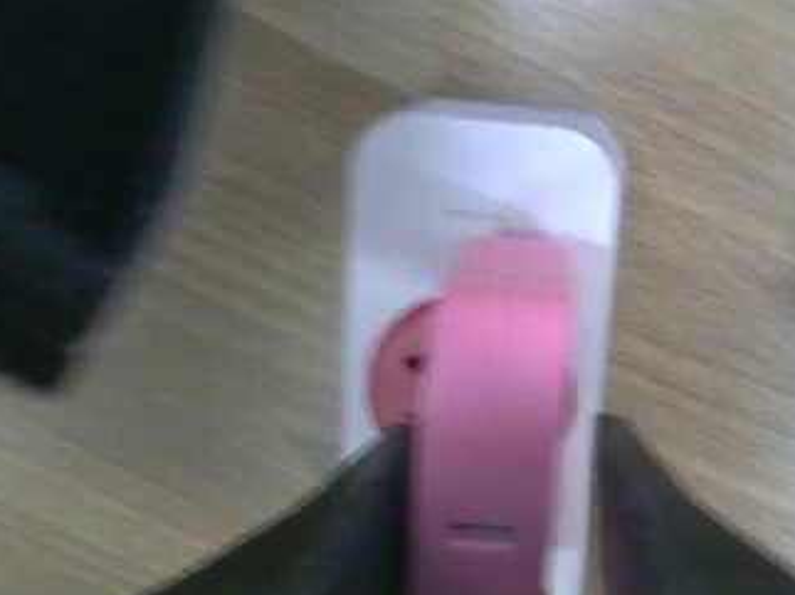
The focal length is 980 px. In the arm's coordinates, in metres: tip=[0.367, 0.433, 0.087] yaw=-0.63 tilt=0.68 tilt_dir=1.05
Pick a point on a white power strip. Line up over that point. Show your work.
White power strip: at (448, 174)
Spot straight below the gripper: (508, 442)
Offset right in the image ≈ -0.011 m
Offset up in the image ≈ 0.039 m
Image right, in the arm's axes = (cos(yaw), sin(yaw)) = (cos(-0.63), sin(-0.63)) = (0.808, -0.589)
Image up, in the arm's axes = (-sin(yaw), cos(yaw)) = (0.589, 0.808)
Move = offset right × image right + offset up × image up = -0.011 × (0.808, -0.589) + 0.039 × (0.589, 0.808) = (0.014, 0.038) m
New position = tip + move = (0.367, 0.433) + (0.014, 0.038) = (0.381, 0.471) m
Distance to move = √(0.014² + 0.038²) = 0.040 m
Lined up before the move (within 0.02 m)? 0.040 ≥ 0.02, so no
